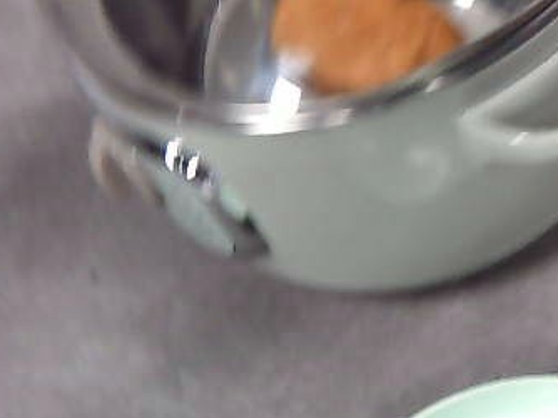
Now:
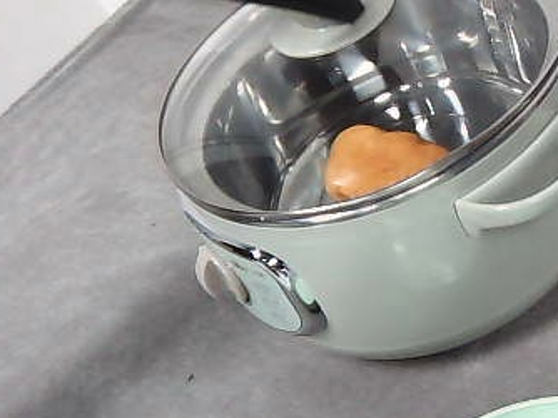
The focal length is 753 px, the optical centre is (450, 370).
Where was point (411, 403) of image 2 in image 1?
[373, 348]
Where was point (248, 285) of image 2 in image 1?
[162, 191]
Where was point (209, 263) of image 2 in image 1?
[108, 156]
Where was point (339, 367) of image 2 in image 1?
[283, 287]
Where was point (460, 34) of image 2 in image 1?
out of view
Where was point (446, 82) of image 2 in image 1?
out of view
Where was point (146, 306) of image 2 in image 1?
[34, 169]
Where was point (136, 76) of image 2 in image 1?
out of view
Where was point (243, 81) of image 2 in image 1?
out of view
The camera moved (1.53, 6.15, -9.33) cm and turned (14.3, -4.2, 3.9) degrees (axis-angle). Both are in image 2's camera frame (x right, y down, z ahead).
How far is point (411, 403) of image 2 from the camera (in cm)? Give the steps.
Match in image 1: (373, 348)
Lens distortion: small
Corrected for the turn = (373, 348) rotated by (-14.3, 4.2, -3.9) degrees = (433, 542)
Shift in y = 542 − 403 = 139 px
Pixels from centre = 542 − 370 = 172 px
Depth = (focal length × move down − pixels from centre × move ahead) ÷ shift = (753 × 6.15 − 172 × (-9.33)) ÷ 139 = (4630.95 − (-1604.76)) ÷ 139 = 6235.71 ÷ 139 = 44.9 cm
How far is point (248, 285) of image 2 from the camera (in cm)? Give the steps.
Match in image 1: (162, 191)
Lens distortion: small
Corrected for the turn = (162, 191) rotated by (-14.3, 4.2, -3.9) degrees = (225, 401)
Shift in y = 401 − 285 = 116 px
Pixels from centre = 401 − 370 = 31 px
Depth = (focal length × move down − pixels from centre × move ahead) ÷ shift = (753 × 6.15 − 31 × (-9.33)) ÷ 116 = (4630.95 − (-289.23)) ÷ 116 = 4920.18 ÷ 116 = 42.4 cm
